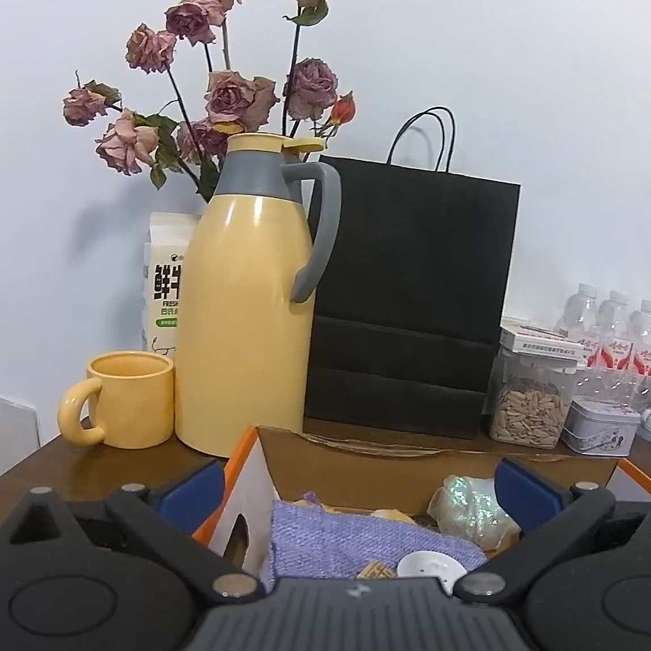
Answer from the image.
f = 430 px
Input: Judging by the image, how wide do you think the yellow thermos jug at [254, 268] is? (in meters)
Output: The yellow thermos jug at [254, 268]: about 0.129 m.
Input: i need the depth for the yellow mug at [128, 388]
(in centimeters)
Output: Approximately 35.9 cm.
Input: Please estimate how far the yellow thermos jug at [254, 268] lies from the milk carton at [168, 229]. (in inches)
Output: It's about 6.7 in.
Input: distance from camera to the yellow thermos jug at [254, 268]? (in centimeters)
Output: Approximately 36.3 cm.
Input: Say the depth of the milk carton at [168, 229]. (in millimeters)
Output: 446 mm or so.
